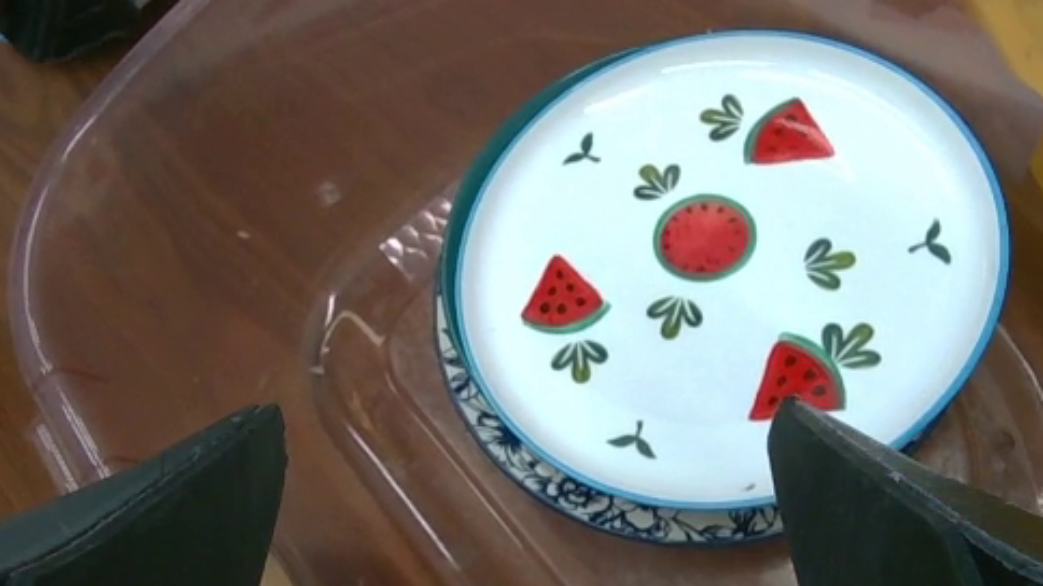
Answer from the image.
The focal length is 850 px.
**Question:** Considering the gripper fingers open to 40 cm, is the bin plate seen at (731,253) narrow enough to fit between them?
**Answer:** Yes

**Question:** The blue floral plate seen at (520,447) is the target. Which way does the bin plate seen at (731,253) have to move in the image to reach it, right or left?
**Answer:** Left

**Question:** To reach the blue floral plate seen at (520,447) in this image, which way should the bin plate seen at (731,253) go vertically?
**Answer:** Down

